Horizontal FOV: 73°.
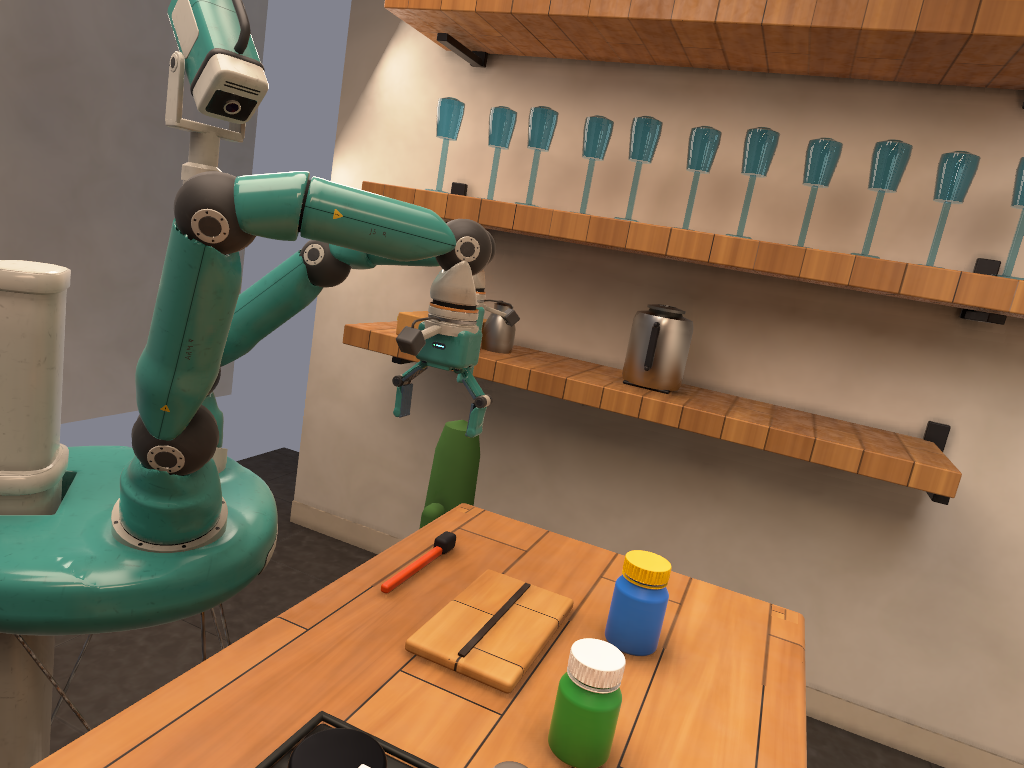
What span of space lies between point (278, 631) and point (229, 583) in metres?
0.308

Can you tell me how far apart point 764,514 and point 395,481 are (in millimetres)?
1461

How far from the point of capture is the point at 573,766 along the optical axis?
630mm

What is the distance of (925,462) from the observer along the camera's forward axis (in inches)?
70.70

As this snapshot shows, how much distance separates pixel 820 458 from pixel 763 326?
567 mm

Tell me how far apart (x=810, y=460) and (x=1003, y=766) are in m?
1.248

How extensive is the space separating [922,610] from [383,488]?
6.604 ft

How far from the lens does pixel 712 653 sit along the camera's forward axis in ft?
2.848

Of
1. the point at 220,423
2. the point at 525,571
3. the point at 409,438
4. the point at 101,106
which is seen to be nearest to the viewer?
the point at 525,571

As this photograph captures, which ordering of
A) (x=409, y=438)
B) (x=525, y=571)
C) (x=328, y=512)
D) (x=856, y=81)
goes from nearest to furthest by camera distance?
1. (x=525, y=571)
2. (x=856, y=81)
3. (x=409, y=438)
4. (x=328, y=512)

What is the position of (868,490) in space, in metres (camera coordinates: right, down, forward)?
(1.144, 0.342, 2.214)

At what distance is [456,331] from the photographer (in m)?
0.851

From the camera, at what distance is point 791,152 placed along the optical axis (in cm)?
218.5

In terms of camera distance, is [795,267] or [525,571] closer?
[525,571]

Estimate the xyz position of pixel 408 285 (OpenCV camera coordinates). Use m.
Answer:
(-0.416, -0.396, 2.772)

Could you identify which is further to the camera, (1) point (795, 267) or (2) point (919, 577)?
(2) point (919, 577)

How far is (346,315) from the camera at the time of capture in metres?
2.903

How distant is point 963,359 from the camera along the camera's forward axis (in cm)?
207.2

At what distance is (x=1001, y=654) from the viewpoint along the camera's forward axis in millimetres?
2125

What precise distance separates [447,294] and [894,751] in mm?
2335

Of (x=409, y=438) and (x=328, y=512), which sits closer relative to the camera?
(x=409, y=438)

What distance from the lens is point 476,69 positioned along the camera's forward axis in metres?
2.555

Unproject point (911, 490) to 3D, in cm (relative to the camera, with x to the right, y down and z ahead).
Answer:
(125.5, 33.4, 216.7)
